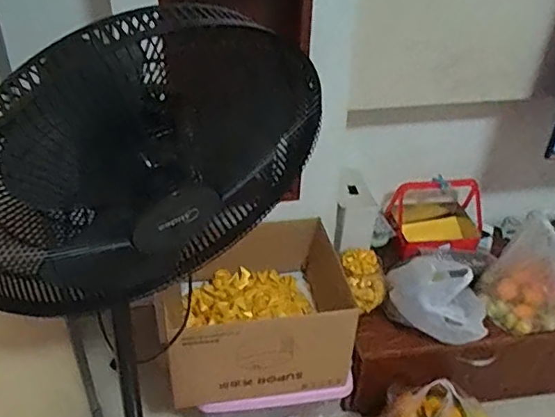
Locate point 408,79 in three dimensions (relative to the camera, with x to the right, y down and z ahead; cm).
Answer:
(31.9, -31.7, 132.8)

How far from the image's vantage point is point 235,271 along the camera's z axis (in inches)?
54.82

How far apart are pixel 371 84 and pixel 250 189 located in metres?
0.662

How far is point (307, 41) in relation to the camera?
1.158 metres

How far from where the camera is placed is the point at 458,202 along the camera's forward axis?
166.3cm

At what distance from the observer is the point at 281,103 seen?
0.697 m

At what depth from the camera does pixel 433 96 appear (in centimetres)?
136.2

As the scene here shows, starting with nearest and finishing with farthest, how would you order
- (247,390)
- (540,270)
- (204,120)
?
1. (204,120)
2. (247,390)
3. (540,270)

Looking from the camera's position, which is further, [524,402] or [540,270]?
[524,402]

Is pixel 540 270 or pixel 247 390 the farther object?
pixel 540 270

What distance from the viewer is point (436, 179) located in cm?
153.1

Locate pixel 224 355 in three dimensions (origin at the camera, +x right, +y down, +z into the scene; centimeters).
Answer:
(-11.1, 30.7, 112.2)

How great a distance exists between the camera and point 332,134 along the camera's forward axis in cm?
133.3

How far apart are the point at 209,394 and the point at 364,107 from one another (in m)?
0.768

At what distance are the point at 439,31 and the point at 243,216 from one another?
789mm

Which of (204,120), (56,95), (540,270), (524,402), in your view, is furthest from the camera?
(524,402)

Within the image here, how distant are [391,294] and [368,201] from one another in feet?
0.836

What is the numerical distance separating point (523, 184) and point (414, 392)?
0.740 metres

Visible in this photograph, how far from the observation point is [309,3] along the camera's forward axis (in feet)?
3.626

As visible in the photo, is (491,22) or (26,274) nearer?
(26,274)

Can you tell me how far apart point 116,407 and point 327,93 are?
0.938m

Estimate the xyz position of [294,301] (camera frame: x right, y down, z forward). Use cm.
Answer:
(4.2, 23.8, 138.0)

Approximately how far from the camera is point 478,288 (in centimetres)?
147.0
